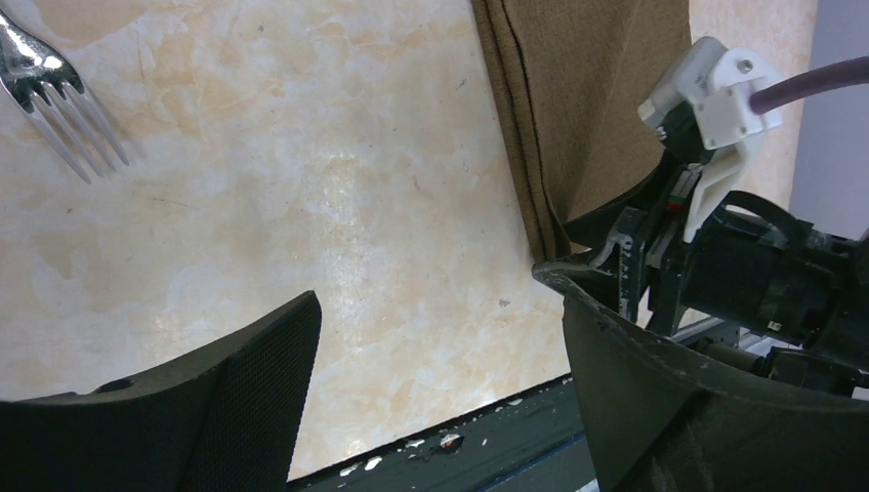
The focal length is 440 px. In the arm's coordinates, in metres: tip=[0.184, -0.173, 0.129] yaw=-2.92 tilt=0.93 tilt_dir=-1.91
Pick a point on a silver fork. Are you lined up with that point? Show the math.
Silver fork: pixel (43, 84)
Going straight down, the gripper lands at: (319, 258)
Error right in the image: about -0.108 m
Error up in the image: about 0.079 m
Image right, in the arm's axes = (cos(yaw), sin(yaw)) = (cos(-2.92), sin(-2.92)) = (-0.976, -0.220)
Image up, in the arm's axes = (-sin(yaw), cos(yaw)) = (0.220, -0.976)
Move = error right * image right + error up * image up = -0.108 * (-0.976, -0.220) + 0.079 * (0.220, -0.976) = (0.123, -0.053) m
Goal = tip + move = (0.184, -0.173) + (0.123, -0.053) = (0.307, -0.226) m
Length of the move = sqrt(0.123^2 + (-0.053)^2) = 0.134 m
Lined up (within 0.02 m)? 0.134 >= 0.02, so no
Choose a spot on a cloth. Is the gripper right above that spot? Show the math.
Cloth: pixel (580, 53)
Going straight down, the gripper lands at: (319, 258)
Error right in the image: about 0.205 m
Error up in the image: about 0.141 m
Image right, in the arm's axes = (cos(yaw), sin(yaw)) = (cos(-2.92), sin(-2.92)) = (-0.976, -0.220)
Image up, in the arm's axes = (-sin(yaw), cos(yaw)) = (0.220, -0.976)
Move = error right * image right + error up * image up = 0.205 * (-0.976, -0.220) + 0.141 * (0.220, -0.976) = (-0.169, -0.183) m
Goal = tip + move = (0.184, -0.173) + (-0.169, -0.183) = (0.015, -0.356) m
Length of the move = sqrt((-0.169)^2 + (-0.183)^2) = 0.249 m
Lined up (within 0.02 m)? 0.249 >= 0.02, so no
